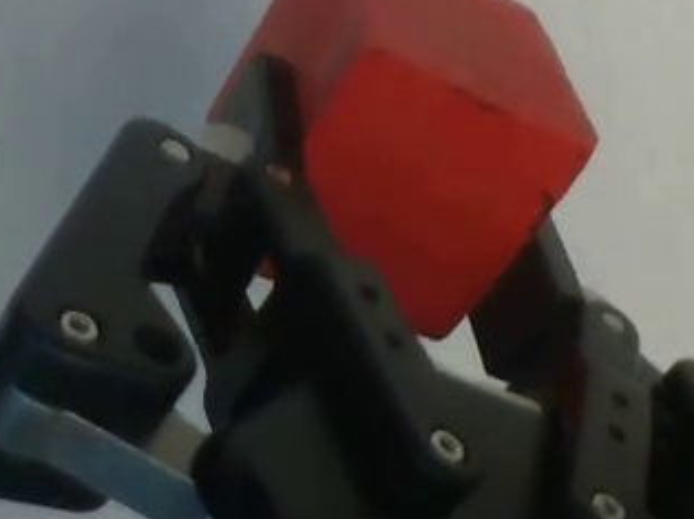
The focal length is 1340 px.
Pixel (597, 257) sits 462mm from the camera.
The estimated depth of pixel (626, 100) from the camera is 426mm.
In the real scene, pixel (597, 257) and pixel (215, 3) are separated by 162mm, point to point.
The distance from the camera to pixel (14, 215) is 411mm.
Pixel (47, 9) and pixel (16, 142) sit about 44mm from each other.
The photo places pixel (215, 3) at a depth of 379mm.
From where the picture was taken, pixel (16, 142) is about 395mm away.
